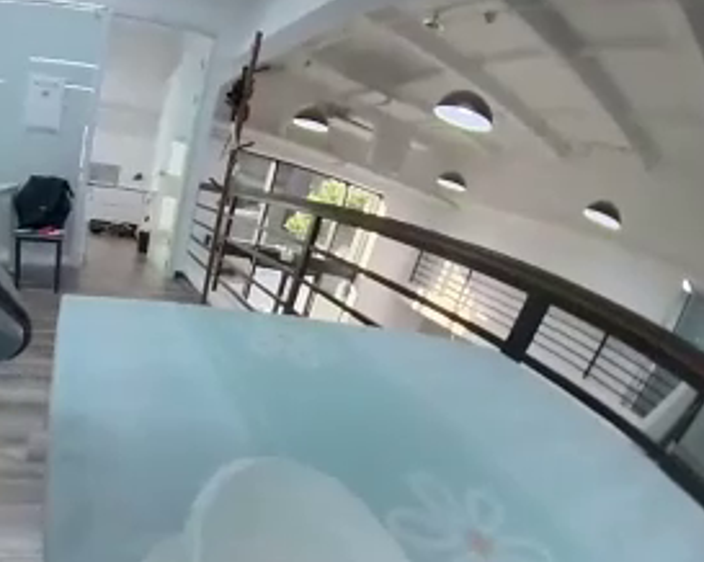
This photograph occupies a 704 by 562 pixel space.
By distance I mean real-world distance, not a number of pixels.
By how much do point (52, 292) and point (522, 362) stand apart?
115.42 inches

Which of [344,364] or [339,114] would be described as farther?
[339,114]

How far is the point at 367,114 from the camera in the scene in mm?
6278

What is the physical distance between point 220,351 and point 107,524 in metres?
0.286

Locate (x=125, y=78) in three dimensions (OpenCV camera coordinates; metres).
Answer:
(-2.506, -2.703, 4.317)

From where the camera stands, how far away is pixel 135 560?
13.6 cm

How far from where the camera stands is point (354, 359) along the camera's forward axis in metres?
0.572

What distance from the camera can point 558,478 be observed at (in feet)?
1.475

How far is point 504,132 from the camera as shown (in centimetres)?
624.7

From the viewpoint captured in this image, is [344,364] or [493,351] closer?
[344,364]

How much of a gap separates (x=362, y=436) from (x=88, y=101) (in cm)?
357.3

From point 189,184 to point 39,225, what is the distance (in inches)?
59.94

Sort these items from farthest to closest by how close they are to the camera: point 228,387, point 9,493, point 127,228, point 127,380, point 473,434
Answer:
point 127,228
point 9,493
point 473,434
point 228,387
point 127,380

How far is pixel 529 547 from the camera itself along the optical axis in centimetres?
28.9

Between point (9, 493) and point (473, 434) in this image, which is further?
point (9, 493)

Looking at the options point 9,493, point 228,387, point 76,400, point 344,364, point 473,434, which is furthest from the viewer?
point 9,493

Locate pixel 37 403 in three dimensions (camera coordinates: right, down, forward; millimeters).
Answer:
(-1217, 422, 1137)

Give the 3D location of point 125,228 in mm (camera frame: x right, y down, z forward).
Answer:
(-3069, -920, 5011)

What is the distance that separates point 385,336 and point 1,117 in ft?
11.221

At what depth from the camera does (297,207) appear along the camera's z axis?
2256mm

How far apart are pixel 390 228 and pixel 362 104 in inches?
202.97

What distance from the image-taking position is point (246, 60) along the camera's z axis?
3.438 meters

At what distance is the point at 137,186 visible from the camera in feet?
15.858
